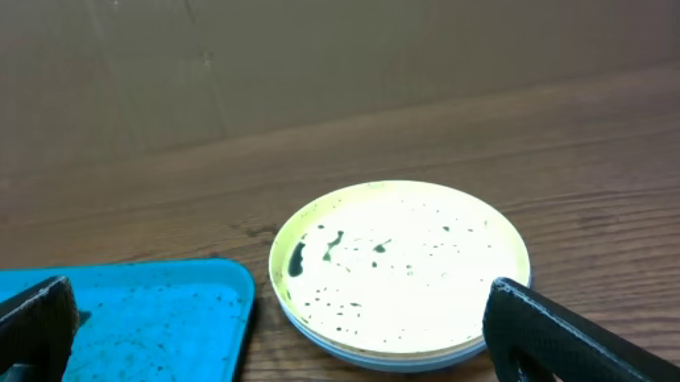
the yellow-green plate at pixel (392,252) lateral position vs fingertips: 8.9 centimetres right
the turquoise tray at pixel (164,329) lateral position vs fingertips: 9.0 centimetres left
TCP to the turquoise tray along tool axis: 17.0 centimetres
